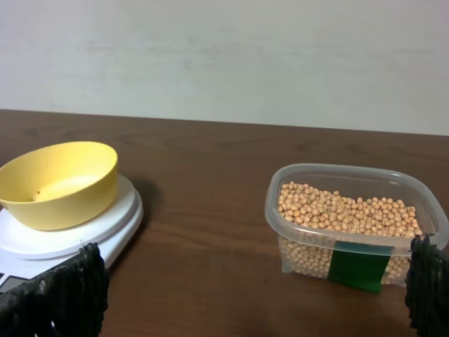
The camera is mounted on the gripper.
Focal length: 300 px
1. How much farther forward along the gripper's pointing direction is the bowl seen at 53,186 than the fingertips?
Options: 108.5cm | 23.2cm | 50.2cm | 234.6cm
23.2cm
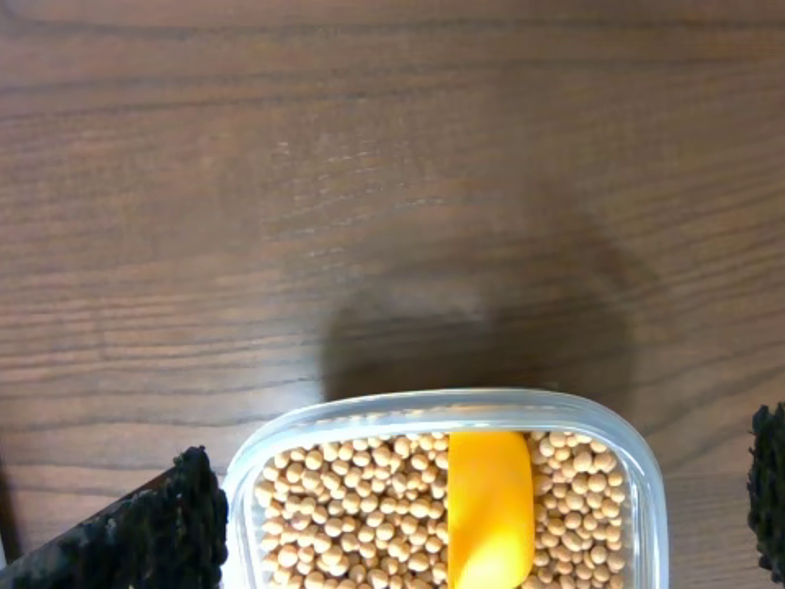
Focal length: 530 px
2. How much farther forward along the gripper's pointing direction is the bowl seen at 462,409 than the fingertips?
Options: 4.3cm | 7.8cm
7.8cm
